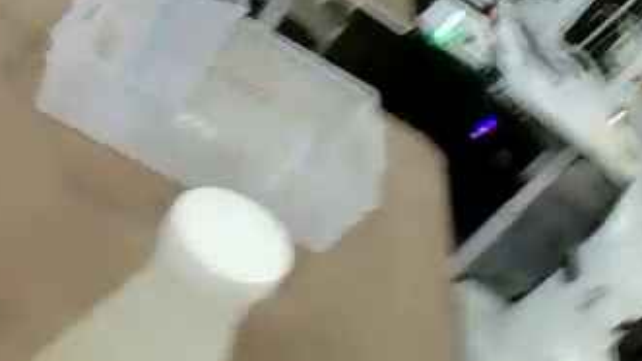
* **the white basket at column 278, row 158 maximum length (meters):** 0.29
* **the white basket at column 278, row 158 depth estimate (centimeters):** 53
